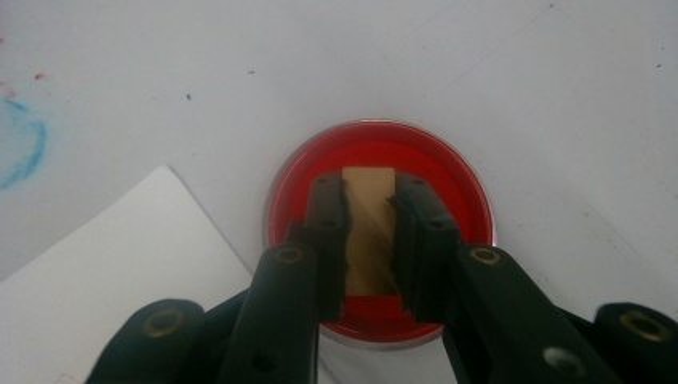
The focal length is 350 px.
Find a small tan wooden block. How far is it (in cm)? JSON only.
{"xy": [370, 181], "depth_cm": 9.6}
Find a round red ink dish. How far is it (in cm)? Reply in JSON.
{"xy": [365, 143], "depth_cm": 12.8}
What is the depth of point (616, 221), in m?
0.133
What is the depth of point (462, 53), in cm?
15.5
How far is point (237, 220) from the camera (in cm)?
13.2
